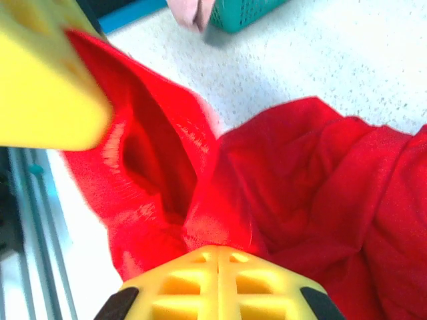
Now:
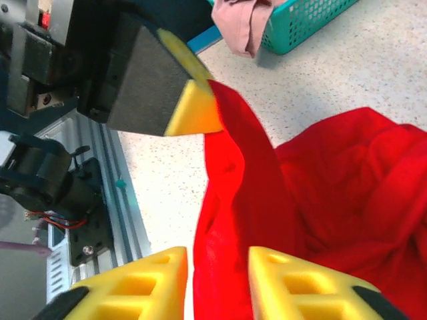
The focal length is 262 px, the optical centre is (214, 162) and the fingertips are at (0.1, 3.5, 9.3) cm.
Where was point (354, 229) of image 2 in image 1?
[302, 225]
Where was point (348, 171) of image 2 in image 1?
[298, 162]
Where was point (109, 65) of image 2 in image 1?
out of view
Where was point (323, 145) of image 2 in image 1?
[273, 133]
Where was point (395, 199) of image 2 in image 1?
[344, 194]
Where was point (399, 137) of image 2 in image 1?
[348, 129]
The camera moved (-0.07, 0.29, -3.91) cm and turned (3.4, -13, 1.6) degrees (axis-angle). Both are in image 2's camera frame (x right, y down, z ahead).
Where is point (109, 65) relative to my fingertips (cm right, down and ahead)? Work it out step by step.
Match in image 1: out of view, so can't triangulate
Estimated depth ≈ 13.5 cm
Right of the camera = (x - centre x) · depth / focal length = (109 - 214) · 13.5 / 262 = -5.4 cm
Down from the camera = (y - centre y) · depth / focal length = (65 - 162) · 13.5 / 262 = -5.0 cm
From the fingertips = (right, down, depth) - fingertips = (-5.4, -5.0, 13.5) - (0.1, 3.5, 9.3) = (-5.5, -8.5, 4.2) cm
Between the fingers? no
